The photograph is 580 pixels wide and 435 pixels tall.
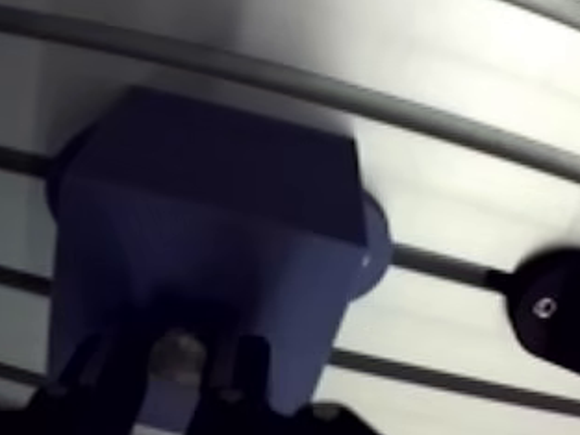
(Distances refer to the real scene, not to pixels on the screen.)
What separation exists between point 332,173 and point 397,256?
68mm

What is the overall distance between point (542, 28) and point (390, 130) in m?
0.059

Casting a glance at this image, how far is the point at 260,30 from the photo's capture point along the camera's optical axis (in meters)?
0.212

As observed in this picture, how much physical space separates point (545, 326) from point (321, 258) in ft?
0.387

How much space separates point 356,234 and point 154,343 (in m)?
0.056

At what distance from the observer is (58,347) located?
184 mm

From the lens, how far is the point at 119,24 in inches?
8.34

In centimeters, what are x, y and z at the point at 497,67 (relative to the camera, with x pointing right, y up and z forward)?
(6.5, 4.8, 21.4)

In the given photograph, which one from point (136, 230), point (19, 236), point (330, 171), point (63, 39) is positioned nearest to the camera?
point (136, 230)

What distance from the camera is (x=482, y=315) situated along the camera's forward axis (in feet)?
0.842

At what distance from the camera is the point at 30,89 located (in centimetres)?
22.3

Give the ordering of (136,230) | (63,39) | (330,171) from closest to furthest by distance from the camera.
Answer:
(136,230) < (330,171) < (63,39)

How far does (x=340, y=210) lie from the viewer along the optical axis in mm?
179

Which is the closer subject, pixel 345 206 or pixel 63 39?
pixel 345 206

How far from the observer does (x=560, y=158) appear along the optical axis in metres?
0.234

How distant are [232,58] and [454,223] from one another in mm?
93

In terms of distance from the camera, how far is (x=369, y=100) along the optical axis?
8.94 inches

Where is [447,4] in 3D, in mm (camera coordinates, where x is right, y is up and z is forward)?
(47, 65, 205)

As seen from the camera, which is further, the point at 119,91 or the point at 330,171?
the point at 119,91

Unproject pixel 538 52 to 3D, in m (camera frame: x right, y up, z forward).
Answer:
(0.078, 0.053, 0.210)

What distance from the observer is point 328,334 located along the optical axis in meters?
0.177

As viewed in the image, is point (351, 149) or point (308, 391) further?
point (351, 149)
